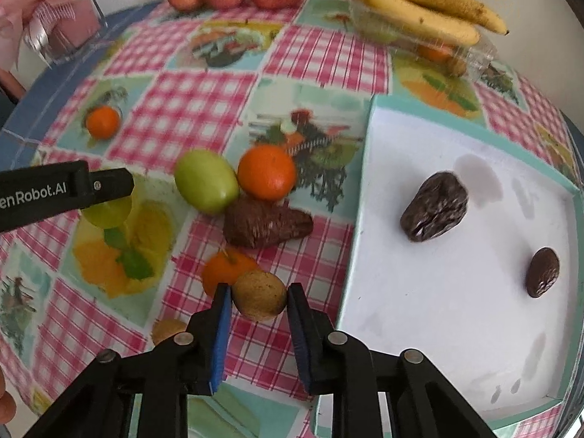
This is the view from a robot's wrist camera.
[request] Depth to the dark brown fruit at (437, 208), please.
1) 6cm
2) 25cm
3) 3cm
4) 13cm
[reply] 4)
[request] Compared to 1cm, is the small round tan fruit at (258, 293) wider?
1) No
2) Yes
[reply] 2)
